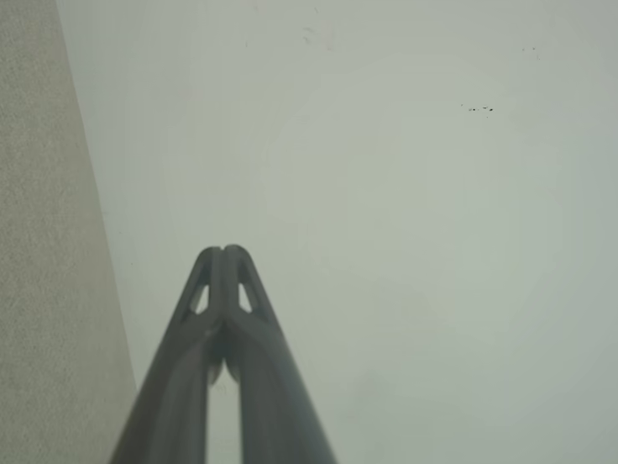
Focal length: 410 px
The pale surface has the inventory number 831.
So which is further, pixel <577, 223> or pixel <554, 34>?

pixel <577, 223>

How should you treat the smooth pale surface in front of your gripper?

Keep the fingertips from pressing hard or dragging on it, so that it doesn't get scratched or marked.

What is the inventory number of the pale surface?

The pale surface's inventory number is 831.

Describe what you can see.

A grey gripper with its fingertips together is in front of a plain pale surface with a few small dark marks, with a rougher grey-beige strip along the left side.

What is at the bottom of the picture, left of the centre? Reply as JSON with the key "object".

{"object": "grey two-fingered gripper"}

